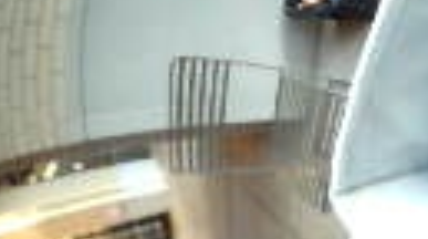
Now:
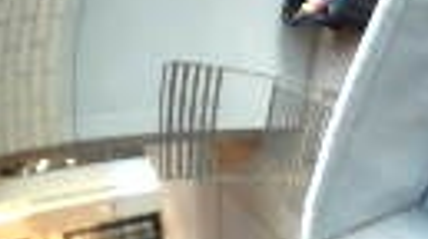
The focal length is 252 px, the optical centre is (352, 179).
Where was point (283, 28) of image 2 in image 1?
[286, 20]
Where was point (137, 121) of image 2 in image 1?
[147, 118]
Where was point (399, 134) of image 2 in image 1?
[415, 89]
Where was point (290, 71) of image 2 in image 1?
[295, 62]
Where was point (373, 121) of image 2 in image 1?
[393, 74]
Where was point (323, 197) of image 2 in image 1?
[352, 143]
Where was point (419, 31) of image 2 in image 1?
out of view
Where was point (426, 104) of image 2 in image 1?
out of view
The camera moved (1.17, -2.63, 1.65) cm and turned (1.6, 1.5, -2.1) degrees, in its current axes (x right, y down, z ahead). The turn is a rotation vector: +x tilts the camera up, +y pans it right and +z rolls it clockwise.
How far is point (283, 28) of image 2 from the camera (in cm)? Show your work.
Match in image 1: (286, 20)
Lens distortion: too large to triangulate
Depth ≈ 113.7 cm
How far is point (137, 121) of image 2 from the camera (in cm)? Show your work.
Match in image 1: (147, 118)
Lens distortion: too large to triangulate
Depth ≈ 81.3 cm
